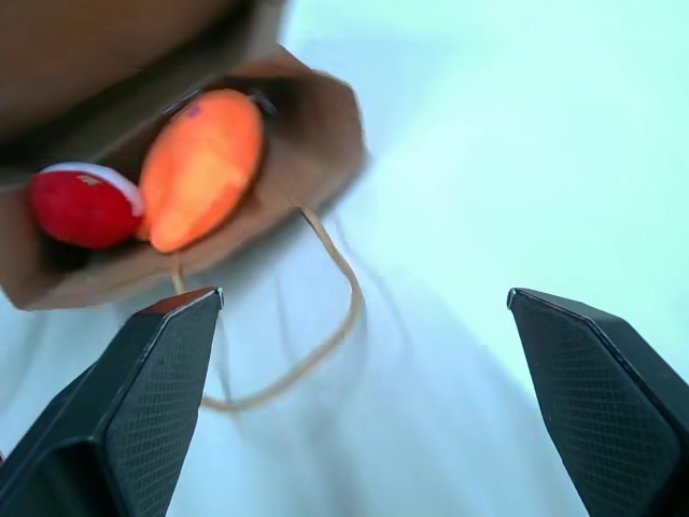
Prompt: Can you tell how far the red plush toy seen at <84, 205> is from the camera? Report lengths in meters.
Response: 0.211

Prompt: distance the red plush toy seen at <84, 205> and the point at <364, 291>
Report lengths in meters.
Response: 0.146

Prompt: How far away does the point at <34, 212> sit from the point where this was shot? Report lengths in meters.
Response: 0.221

Prompt: What depth would a depth sensor at the camera report for the point at <410, 233>? Report lengths in meters.
Response: 0.194

Prompt: Which is the far one, the point at <271, 280> or the point at <565, 453>?
Response: point at <271, 280>

Prompt: dist the point at <233, 172> to the point at <271, 280>? Report lengths in meters.
Response: 0.059

Prompt: Is it the case that the point at <364, 291> lies farther from the camera than the point at <61, 284>? True or false?
Response: false

